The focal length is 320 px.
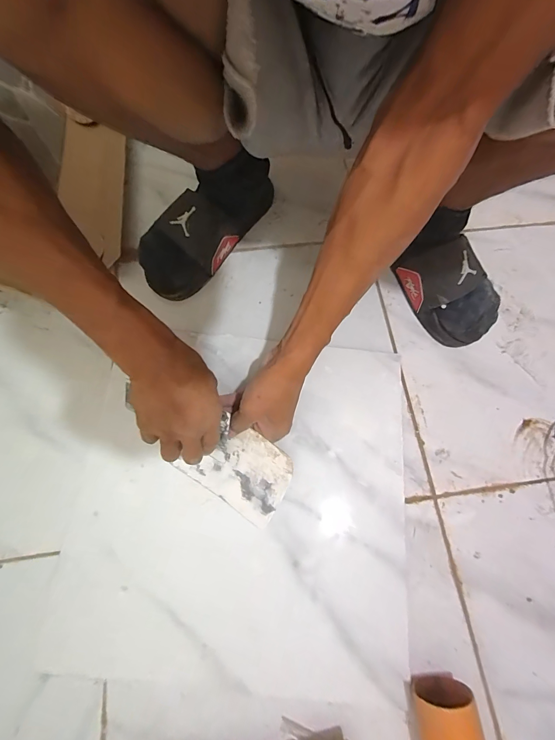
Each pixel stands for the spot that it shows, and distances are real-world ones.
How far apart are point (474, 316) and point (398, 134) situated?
0.295 metres

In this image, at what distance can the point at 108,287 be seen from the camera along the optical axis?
261mm

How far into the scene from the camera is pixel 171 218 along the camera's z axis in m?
0.457

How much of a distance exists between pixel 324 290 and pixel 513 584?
410 millimetres

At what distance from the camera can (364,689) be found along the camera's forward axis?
0.337 meters

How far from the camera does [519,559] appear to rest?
1.267 ft

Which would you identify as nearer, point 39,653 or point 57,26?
point 57,26

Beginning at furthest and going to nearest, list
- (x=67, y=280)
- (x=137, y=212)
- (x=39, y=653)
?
(x=137, y=212) > (x=39, y=653) > (x=67, y=280)

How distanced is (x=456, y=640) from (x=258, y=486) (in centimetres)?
28.0

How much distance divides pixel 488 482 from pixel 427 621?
7.13 inches

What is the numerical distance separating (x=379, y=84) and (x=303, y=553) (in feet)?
1.656

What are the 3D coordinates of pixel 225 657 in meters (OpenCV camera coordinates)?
(-0.055, 0.303, 0.337)

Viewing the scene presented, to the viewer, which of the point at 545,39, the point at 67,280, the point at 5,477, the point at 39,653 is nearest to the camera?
the point at 545,39

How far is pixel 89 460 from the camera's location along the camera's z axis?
402 mm

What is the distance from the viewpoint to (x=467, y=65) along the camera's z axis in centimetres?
19.9

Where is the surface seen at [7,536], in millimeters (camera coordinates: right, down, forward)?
(-319, 197, 378)

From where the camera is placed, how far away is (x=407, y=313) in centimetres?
49.3

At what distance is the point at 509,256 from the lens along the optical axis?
52.7cm

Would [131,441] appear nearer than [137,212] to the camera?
Yes

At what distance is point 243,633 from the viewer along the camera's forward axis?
342 millimetres

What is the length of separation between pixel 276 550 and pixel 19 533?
30.4 centimetres

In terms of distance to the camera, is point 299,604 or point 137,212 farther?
point 137,212

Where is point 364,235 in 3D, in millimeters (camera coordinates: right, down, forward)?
(74, -114, 272)
